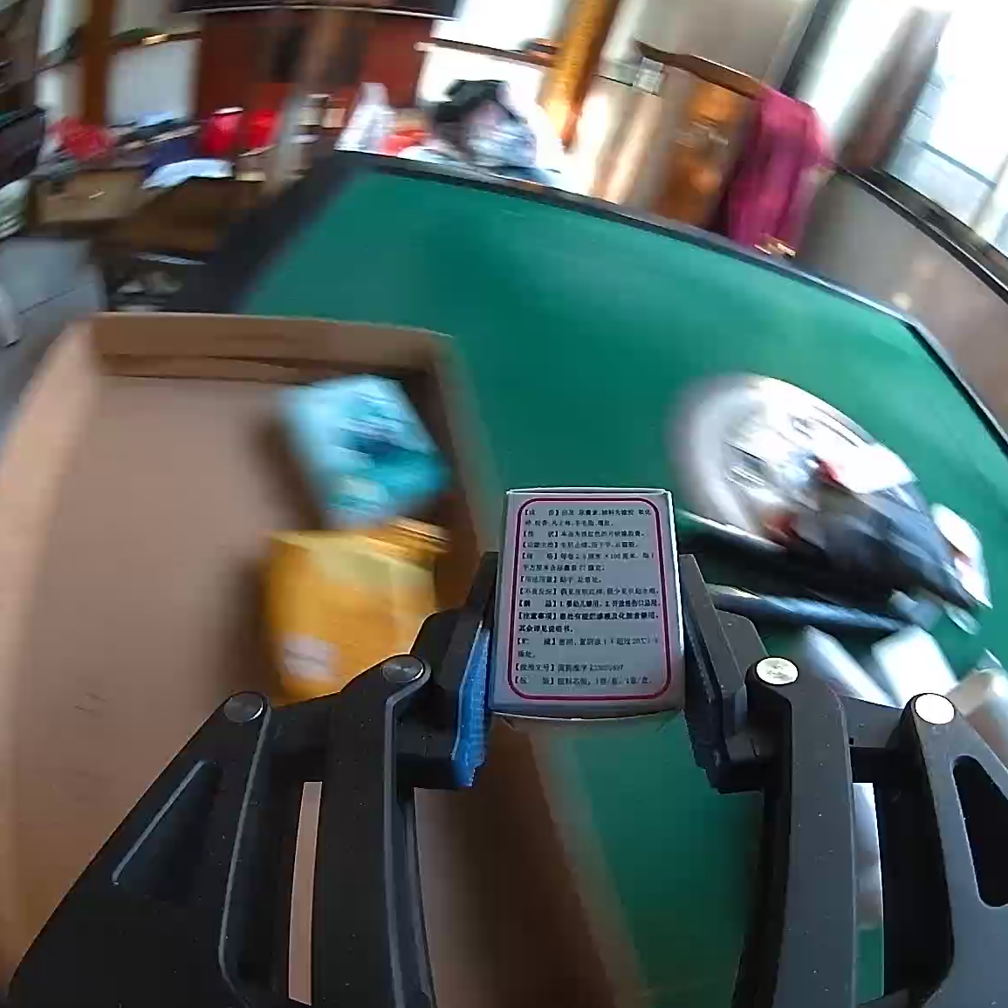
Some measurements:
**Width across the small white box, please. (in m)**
0.033 m.

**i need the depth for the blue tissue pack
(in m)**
0.210 m.

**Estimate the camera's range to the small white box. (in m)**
0.090 m.

